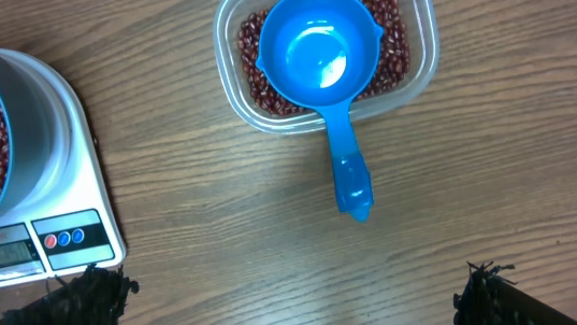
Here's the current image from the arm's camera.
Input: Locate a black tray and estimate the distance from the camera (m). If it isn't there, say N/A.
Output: N/A
Input: Estimate depth: the tub at (417, 34). If it isn't there, say N/A.
Output: 0.258 m
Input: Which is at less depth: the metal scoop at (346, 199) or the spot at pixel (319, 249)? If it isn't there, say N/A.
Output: N/A
